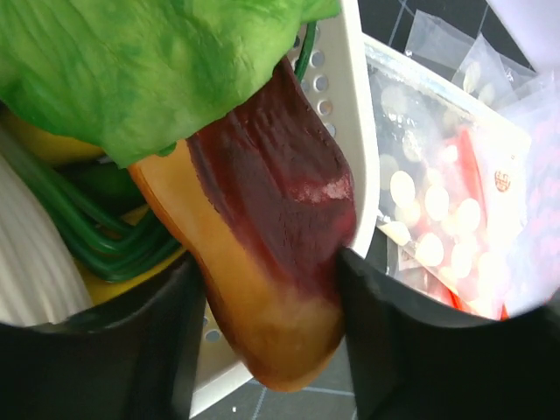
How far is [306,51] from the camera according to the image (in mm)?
160

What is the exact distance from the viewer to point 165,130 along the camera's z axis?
87mm

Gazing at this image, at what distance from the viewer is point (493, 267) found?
1.067ft

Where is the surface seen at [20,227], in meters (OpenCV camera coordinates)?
(-0.075, 0.004, 0.098)

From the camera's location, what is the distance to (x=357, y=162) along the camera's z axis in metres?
0.163

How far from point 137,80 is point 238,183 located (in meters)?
0.042

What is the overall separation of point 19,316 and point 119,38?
0.077m

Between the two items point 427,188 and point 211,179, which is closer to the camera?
point 211,179

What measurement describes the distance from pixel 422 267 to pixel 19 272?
0.302 m

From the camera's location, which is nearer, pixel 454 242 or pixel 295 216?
pixel 295 216

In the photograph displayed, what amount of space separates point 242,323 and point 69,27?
0.300 feet

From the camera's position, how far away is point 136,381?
69mm

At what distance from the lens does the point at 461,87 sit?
12.30 inches

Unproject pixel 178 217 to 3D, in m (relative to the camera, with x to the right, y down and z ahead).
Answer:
(-0.031, 0.002, 0.106)

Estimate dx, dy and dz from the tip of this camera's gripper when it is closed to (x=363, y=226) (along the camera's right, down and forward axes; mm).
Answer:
(42, -11, 13)

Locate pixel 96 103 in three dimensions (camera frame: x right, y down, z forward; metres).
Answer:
(-0.045, -0.026, 0.083)

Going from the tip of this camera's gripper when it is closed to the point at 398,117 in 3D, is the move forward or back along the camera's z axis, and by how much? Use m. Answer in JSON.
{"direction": "forward", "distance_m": 0.134}

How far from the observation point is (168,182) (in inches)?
4.07

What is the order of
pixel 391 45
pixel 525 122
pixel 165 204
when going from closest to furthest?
pixel 165 204 → pixel 391 45 → pixel 525 122

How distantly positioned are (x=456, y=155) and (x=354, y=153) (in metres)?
0.197

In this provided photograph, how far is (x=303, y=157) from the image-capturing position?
4.94 inches

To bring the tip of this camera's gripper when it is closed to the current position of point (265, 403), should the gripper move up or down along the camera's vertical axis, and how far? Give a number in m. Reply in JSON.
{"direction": "down", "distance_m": 0.121}

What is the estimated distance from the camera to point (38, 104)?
0.279 feet

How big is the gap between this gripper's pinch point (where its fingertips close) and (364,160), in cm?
6.1

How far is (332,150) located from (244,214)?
0.144 feet

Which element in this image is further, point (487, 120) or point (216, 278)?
point (487, 120)

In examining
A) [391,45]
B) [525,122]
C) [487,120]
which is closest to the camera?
[391,45]
